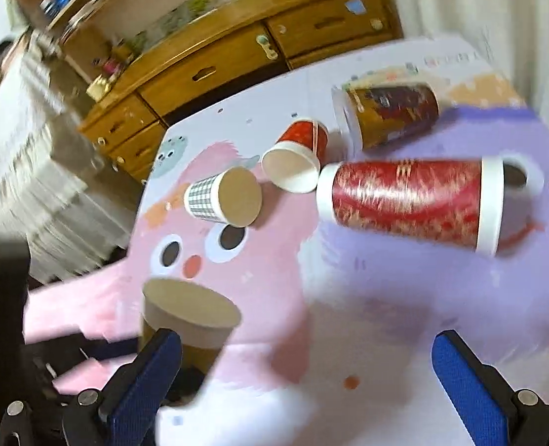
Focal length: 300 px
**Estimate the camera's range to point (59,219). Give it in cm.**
153.3

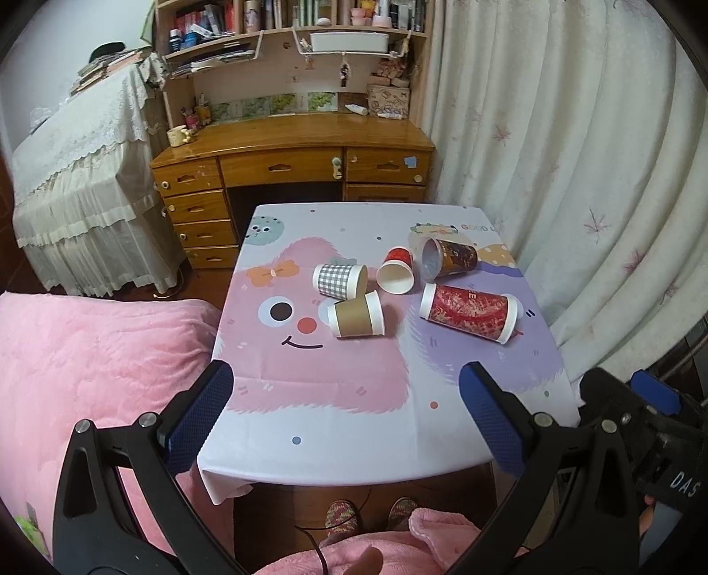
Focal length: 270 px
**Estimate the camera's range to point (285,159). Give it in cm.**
104.9

